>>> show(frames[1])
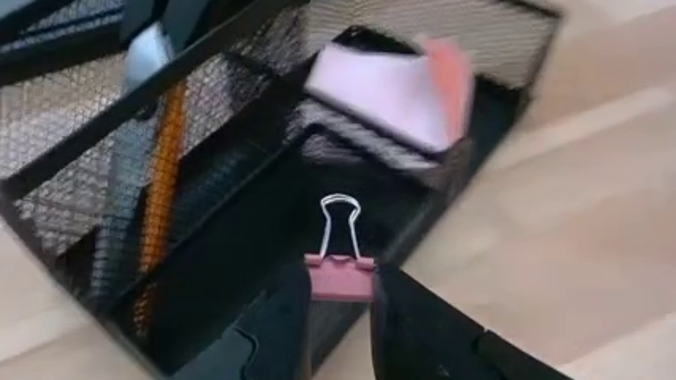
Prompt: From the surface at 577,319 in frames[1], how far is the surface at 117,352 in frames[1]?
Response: Approx. 16.6 cm

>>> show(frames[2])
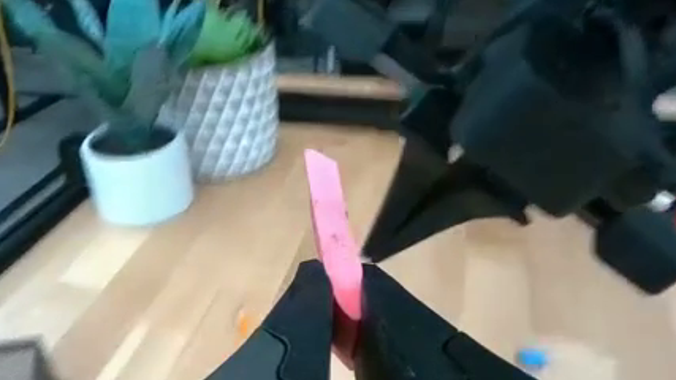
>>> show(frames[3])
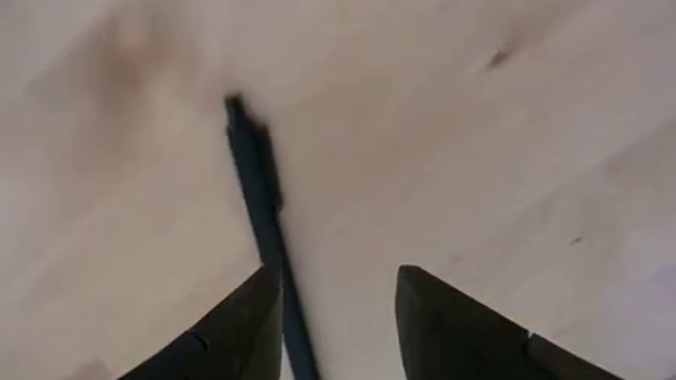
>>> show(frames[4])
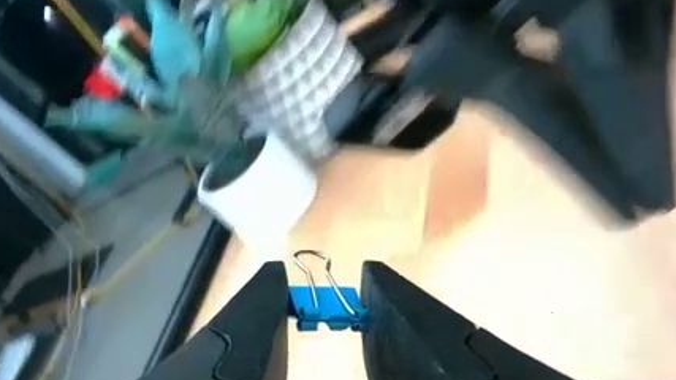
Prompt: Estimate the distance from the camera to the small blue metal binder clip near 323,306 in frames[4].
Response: Approx. 9.9 cm

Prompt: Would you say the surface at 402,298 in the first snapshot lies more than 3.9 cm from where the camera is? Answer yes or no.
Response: Yes

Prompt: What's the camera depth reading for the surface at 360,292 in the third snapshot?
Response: Approx. 19.9 cm

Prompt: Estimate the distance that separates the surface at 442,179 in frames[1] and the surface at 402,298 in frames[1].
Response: Approx. 9.8 cm

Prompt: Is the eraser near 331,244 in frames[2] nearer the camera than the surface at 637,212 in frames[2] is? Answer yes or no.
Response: Yes

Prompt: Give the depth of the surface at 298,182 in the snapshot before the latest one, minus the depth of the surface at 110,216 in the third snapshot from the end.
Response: -29.4 cm

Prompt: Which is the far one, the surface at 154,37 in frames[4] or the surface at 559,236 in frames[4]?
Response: The surface at 154,37 in frames[4]

